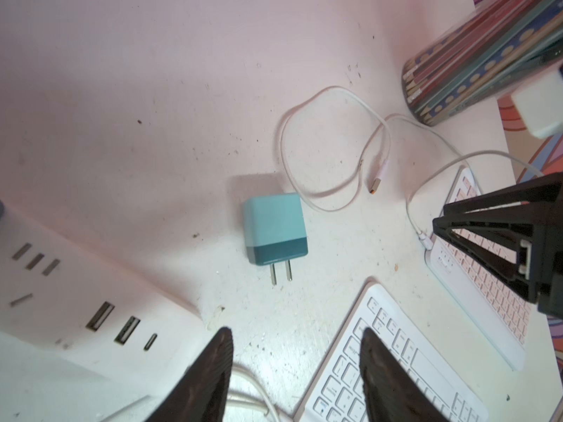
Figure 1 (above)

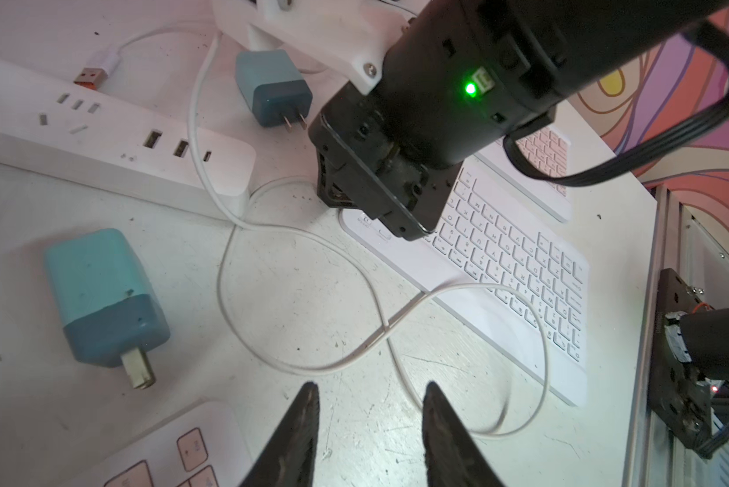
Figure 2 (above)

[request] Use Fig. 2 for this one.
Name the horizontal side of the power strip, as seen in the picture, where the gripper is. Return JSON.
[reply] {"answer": "right"}
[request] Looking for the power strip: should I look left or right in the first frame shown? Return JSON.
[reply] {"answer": "left"}
